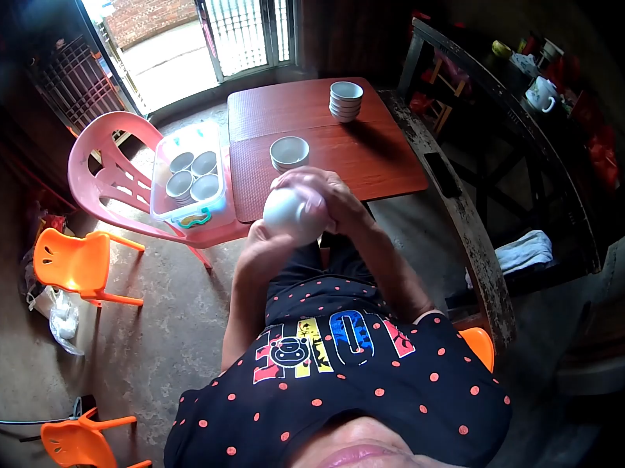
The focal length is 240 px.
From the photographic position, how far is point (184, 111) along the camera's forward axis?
142.5 centimetres

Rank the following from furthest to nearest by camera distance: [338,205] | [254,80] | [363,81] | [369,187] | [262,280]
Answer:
[254,80]
[363,81]
[369,187]
[262,280]
[338,205]

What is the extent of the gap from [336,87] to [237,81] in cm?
122.1

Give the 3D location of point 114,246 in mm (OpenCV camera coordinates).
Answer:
(-1216, 84, 1112)

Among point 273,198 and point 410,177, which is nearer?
point 273,198

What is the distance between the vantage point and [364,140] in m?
0.71

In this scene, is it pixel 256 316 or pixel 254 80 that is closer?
pixel 256 316

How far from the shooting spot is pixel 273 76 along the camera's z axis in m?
1.48

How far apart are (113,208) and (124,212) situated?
0.10 m

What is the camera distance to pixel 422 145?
0.78 m

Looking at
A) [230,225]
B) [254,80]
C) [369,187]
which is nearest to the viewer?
[369,187]

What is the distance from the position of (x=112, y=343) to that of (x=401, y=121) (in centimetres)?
180.2

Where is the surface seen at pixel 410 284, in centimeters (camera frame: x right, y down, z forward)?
(15.5, 7.8, 34.9)

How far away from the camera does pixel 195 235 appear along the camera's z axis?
731mm

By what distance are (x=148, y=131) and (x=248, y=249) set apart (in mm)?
653

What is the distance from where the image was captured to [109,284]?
3.382ft

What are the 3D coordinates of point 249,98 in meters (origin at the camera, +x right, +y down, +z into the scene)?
(-0.233, -0.521, 0.792)

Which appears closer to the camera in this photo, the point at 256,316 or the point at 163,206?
the point at 256,316

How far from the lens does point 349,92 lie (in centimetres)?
64.3

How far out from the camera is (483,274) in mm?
619

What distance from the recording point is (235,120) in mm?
746

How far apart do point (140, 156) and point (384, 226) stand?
1712 mm

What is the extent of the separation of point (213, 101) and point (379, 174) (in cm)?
145.1
